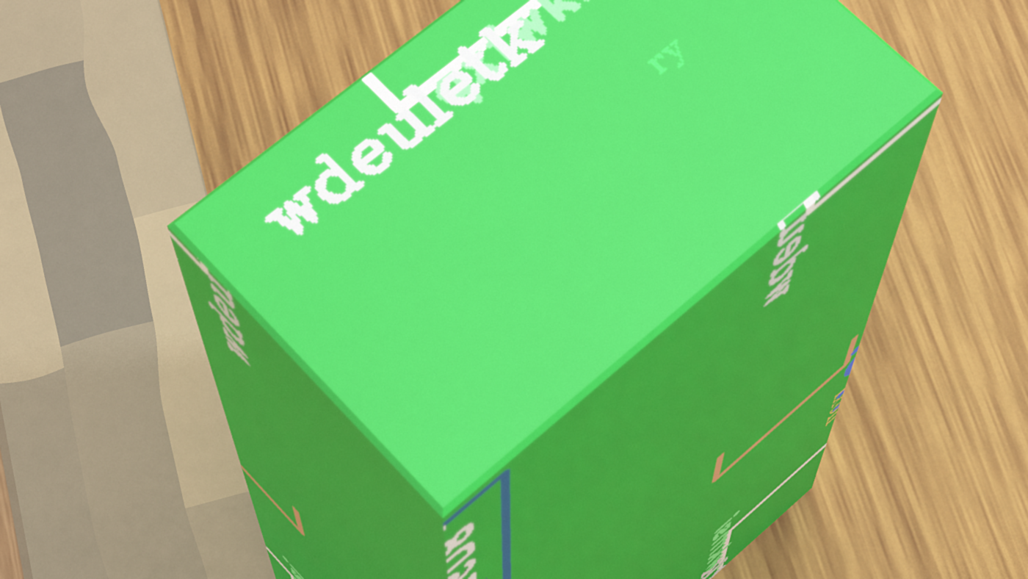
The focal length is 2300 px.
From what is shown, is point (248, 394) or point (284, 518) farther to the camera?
point (284, 518)

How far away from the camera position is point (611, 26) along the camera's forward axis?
0.324 meters

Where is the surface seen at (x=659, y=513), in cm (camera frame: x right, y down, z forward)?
(2.4, 3.7, 38.1)

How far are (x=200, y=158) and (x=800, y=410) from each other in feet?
0.521

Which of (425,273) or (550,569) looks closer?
(425,273)

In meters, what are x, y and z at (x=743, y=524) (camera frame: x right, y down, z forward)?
(0.044, 0.045, 0.440)

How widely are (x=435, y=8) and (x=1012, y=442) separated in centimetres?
15.8

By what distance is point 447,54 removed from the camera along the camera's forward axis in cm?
32.2

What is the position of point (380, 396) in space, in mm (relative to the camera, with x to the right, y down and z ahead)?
(-17, 14, 300)

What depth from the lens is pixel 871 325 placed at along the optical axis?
18.89 inches

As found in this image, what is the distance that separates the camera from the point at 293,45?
1.670ft

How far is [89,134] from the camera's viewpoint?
500mm

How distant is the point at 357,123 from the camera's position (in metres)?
0.317

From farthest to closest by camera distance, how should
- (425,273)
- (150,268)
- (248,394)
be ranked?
(150,268)
(248,394)
(425,273)

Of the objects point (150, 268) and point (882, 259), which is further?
point (150, 268)

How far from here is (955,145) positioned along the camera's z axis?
0.498m

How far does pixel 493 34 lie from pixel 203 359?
17.3 cm

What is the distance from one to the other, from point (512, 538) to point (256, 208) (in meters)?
0.059

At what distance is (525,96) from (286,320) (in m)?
0.047

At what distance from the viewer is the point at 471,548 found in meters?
0.313

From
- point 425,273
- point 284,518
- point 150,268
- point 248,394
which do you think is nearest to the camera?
point 425,273

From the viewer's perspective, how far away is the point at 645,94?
1.047 feet

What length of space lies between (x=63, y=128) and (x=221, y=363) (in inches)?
6.70
